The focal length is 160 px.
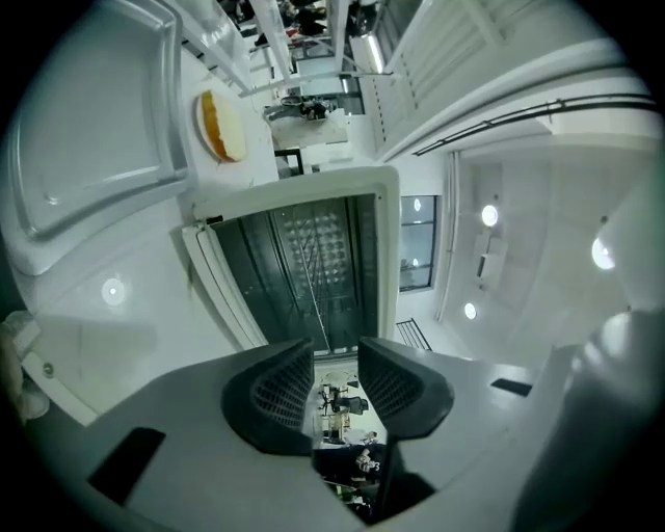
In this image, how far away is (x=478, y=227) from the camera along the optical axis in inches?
131.18

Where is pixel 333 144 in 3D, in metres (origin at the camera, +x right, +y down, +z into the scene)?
(-0.044, -2.905, 3.234)

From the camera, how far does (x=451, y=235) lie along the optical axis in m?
4.15

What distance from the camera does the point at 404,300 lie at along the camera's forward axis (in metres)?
5.11

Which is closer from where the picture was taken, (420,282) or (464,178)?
(464,178)

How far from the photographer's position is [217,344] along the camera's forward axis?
184 millimetres

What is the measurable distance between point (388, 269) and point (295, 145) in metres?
4.14

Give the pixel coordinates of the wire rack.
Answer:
(311, 264)

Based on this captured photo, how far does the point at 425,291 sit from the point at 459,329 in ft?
5.87

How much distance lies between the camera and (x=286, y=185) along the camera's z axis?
0.15 m

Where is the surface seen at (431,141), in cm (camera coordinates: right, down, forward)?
(163.5, -209.6, 199.4)

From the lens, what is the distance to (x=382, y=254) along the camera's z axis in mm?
190

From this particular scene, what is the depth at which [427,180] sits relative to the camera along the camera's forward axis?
3.77 meters

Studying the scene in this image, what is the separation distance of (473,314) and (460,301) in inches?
24.31

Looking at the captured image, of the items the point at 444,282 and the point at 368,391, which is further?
the point at 444,282

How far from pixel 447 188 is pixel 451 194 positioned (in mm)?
253

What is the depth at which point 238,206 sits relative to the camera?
0.15 m

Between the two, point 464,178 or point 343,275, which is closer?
point 343,275
